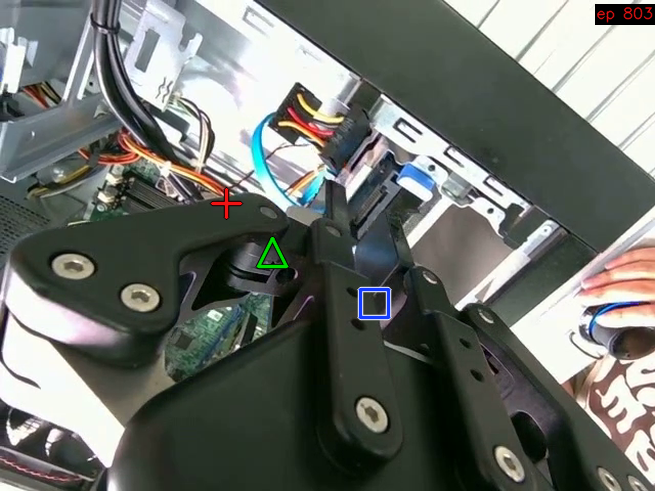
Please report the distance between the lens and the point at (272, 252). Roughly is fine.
11 cm
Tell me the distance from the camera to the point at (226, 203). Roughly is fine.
10 cm
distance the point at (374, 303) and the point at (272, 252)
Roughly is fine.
3 cm
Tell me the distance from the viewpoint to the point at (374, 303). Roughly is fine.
9 cm
